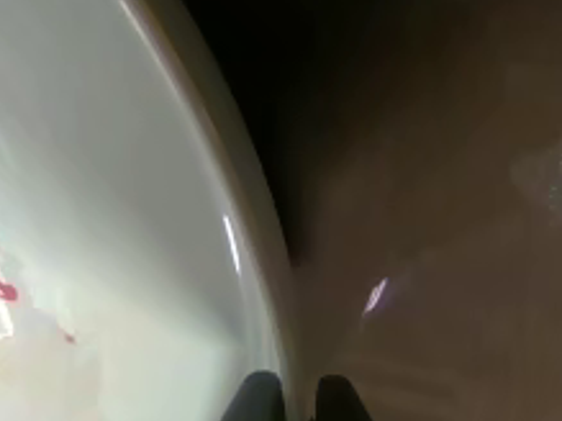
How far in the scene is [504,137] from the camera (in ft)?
0.297

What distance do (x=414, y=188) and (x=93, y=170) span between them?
0.127 feet

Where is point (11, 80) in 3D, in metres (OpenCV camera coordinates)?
(-0.032, -0.016, 0.099)

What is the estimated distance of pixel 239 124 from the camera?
10.0cm

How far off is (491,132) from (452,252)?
18mm

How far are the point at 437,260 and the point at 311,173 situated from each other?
0.019 m

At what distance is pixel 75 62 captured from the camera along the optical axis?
0.311 ft

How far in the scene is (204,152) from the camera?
0.096 metres

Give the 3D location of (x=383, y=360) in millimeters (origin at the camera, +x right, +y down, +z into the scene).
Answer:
(14, 20, 118)

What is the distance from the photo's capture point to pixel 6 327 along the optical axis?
0.403ft

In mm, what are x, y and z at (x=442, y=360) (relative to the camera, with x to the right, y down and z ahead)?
(22, 20, 114)

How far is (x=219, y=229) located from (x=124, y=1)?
0.029 metres

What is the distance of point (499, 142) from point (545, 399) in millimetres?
39

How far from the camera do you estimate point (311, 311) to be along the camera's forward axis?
11.7 centimetres

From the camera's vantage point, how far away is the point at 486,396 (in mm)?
115

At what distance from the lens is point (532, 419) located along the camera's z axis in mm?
115

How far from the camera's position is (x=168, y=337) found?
11.3 cm

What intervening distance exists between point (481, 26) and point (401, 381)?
0.055 m
